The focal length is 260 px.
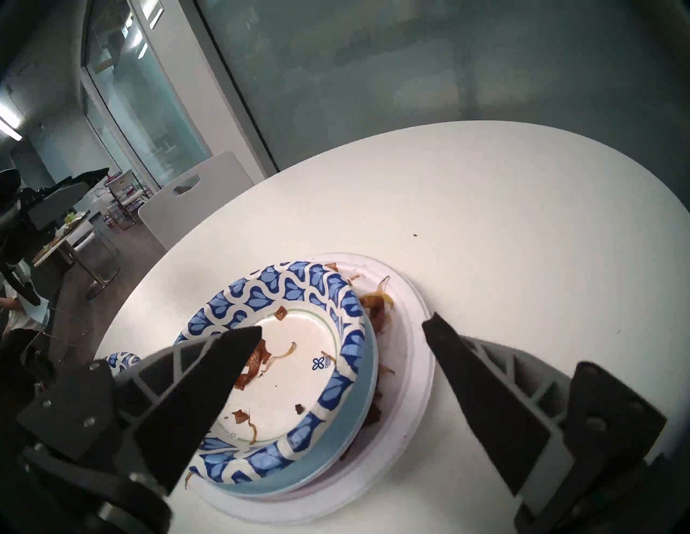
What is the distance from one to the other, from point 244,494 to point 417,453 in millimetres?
113

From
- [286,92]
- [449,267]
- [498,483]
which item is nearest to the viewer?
[498,483]

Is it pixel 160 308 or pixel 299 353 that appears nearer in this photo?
pixel 299 353

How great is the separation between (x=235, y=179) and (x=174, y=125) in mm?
1262

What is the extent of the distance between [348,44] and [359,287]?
74.6 cm

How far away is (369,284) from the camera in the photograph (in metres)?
0.27

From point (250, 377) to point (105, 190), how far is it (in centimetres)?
607.9

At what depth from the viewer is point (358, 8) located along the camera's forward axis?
1.867ft

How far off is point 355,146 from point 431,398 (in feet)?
2.00

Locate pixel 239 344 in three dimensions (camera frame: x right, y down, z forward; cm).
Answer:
(-3.8, 3.1, 9.5)

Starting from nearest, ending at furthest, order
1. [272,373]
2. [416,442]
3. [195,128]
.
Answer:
[416,442]
[272,373]
[195,128]

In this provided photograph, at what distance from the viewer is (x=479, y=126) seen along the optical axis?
19.57 inches

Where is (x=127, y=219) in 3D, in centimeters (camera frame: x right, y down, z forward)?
(-400.8, -79.3, 442.0)

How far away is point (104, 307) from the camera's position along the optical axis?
7.811ft

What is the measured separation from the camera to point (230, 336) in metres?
0.09

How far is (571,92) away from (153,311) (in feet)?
2.95

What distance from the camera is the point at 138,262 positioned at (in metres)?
2.90

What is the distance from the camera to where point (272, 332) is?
0.826ft

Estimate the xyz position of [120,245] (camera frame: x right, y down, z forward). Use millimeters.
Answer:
(-3591, -262, 3814)

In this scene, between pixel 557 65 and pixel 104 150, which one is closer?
pixel 557 65

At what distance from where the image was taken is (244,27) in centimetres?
80.6

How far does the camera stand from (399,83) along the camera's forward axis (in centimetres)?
66.4

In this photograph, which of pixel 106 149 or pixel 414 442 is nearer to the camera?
pixel 414 442
